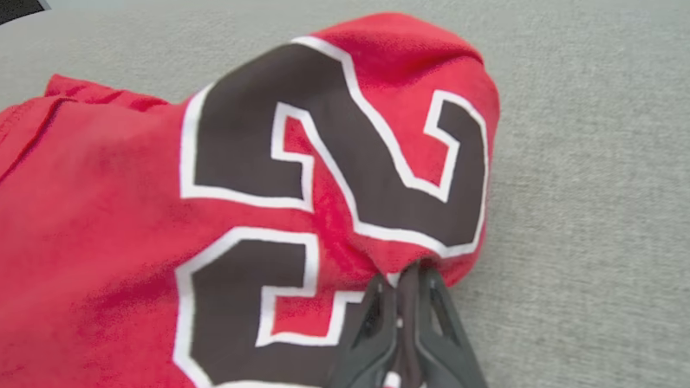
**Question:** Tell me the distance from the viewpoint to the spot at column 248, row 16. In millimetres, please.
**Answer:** 345 mm

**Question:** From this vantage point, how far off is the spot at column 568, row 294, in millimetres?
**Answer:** 114 mm

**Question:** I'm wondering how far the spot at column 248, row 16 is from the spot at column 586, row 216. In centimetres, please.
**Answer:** 29.5 cm

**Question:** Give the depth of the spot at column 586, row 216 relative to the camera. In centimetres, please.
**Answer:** 13.1 cm

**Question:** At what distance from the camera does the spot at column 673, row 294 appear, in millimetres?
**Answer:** 106 mm

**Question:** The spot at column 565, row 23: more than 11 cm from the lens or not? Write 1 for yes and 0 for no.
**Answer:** 1

